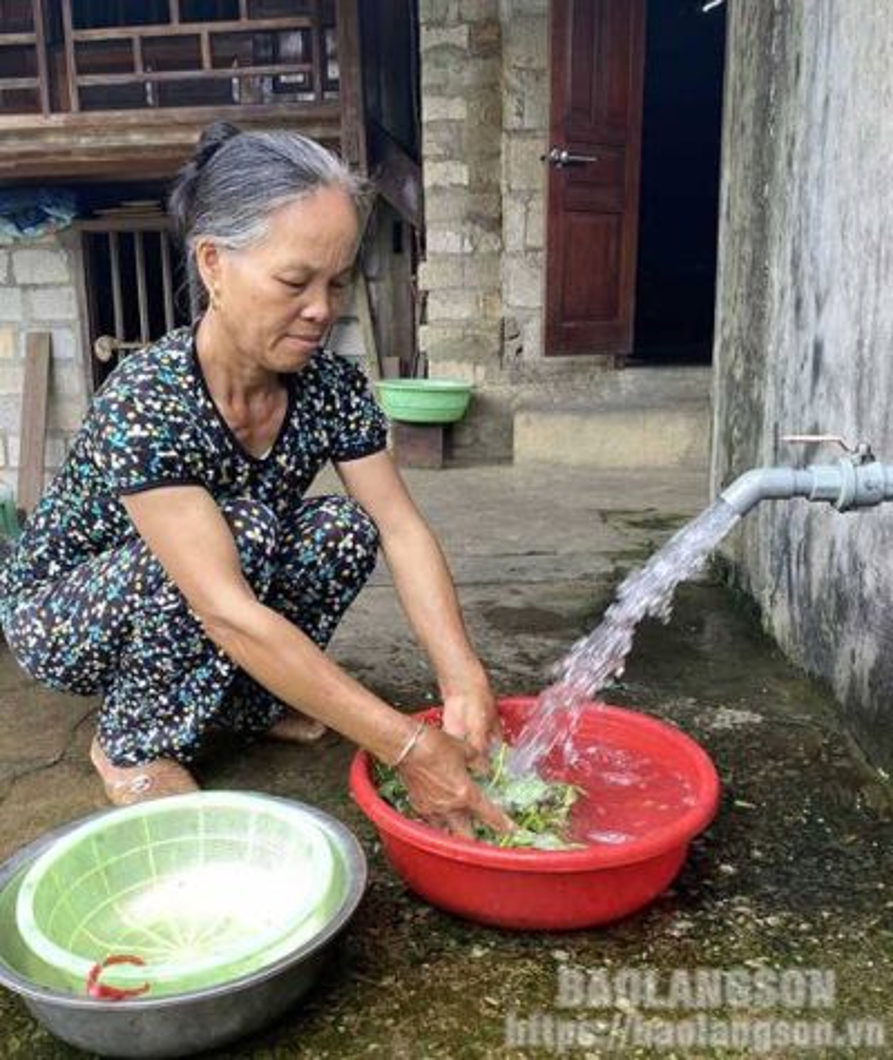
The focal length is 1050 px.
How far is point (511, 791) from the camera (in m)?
1.65
